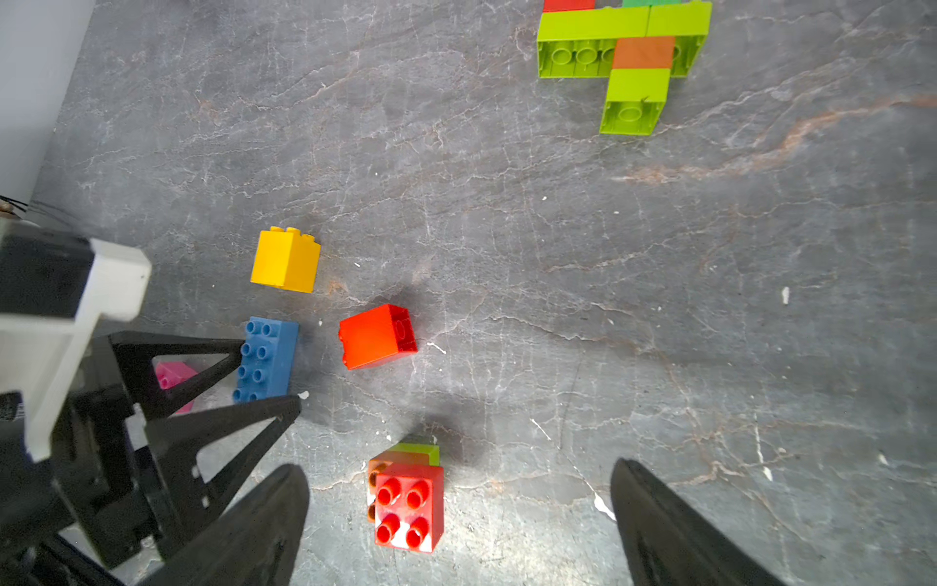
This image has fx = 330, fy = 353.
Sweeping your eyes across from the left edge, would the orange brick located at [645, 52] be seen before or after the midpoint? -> After
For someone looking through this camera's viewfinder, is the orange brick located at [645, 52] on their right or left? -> Right
